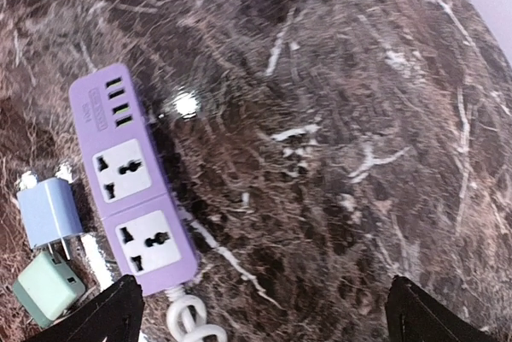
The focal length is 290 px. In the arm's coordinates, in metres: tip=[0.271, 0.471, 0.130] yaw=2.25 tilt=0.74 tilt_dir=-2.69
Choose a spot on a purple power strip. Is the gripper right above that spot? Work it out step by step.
Purple power strip: at (152, 248)
Spot straight below the gripper: (235, 261)
Gap right in the picture ≈ -0.054 m
Gap up in the picture ≈ 0.011 m
Picture right, in the arm's axes = (cos(yaw), sin(yaw)) = (cos(2.25), sin(2.25)) = (-0.628, 0.778)
Picture up, in the arm's axes = (-sin(yaw), cos(yaw)) = (-0.778, -0.628)
Move = gap right · picture right + gap up · picture up = -0.054 · (-0.628, 0.778) + 0.011 · (-0.778, -0.628) = (0.025, -0.049) m
New position = tip + move = (0.271, 0.471) + (0.025, -0.049) = (0.296, 0.422) m
Distance to move = √(0.025² + (-0.049)²) = 0.055 m
Lined up (within 0.02 m)? 0.055 ≥ 0.02, so no
